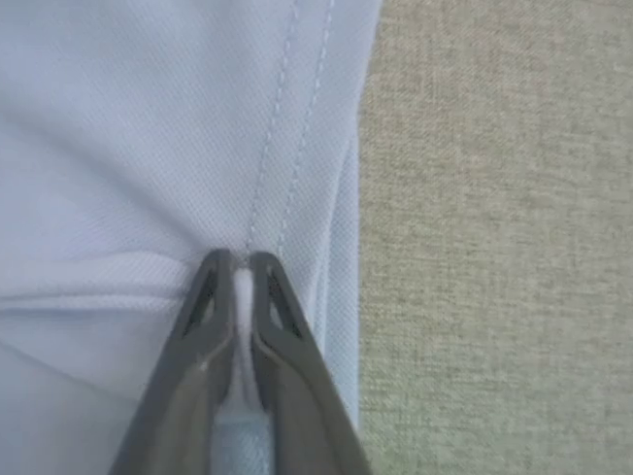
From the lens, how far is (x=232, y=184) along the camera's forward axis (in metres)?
0.10

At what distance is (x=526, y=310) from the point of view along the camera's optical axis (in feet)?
0.39

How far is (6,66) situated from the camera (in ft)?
0.29

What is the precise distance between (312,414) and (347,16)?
85mm

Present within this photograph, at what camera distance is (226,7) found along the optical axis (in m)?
0.10

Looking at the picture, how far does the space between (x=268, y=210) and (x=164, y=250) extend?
0.02 metres

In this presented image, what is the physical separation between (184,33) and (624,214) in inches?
4.40

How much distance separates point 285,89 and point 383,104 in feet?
0.08

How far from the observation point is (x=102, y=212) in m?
0.09

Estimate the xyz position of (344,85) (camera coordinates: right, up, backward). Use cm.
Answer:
(0.6, 3.3, -10.8)

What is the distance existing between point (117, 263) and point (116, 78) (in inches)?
1.55

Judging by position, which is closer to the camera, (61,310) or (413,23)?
(61,310)

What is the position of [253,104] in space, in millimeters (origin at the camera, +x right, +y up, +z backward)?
(-13, 29, -102)

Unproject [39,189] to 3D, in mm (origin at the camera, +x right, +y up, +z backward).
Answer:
(-57, 10, -90)

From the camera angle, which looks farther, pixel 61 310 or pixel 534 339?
pixel 534 339

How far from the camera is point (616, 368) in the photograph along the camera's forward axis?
124 mm

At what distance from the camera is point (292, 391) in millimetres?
71

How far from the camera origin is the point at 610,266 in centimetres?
12.6

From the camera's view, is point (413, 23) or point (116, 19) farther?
point (413, 23)

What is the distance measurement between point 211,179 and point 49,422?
0.192ft

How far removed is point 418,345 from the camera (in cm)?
10.9
